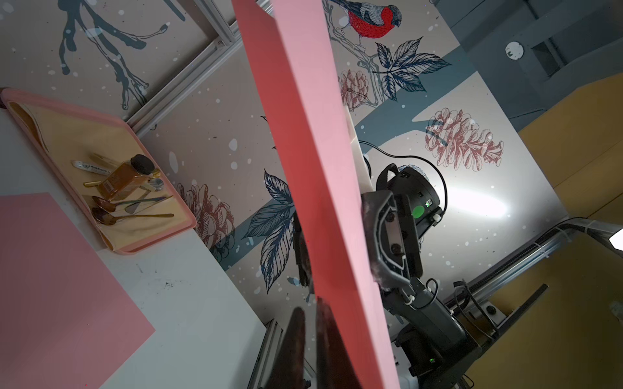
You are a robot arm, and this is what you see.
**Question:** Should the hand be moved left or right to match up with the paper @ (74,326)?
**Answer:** left

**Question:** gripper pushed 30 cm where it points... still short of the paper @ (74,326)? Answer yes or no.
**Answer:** No

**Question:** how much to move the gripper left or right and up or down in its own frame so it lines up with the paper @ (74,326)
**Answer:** Left by 33.4 cm, down by 21.4 cm

